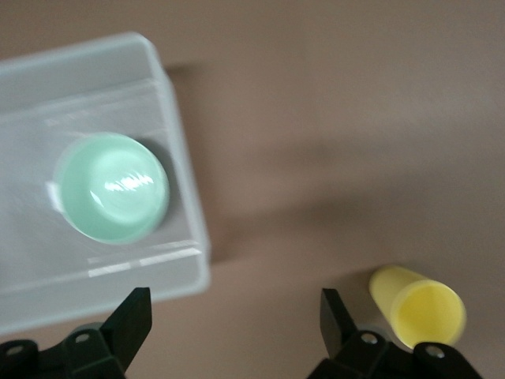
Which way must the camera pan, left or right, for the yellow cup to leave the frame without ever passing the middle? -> Left
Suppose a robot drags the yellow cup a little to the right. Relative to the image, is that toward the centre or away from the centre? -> Away from the centre
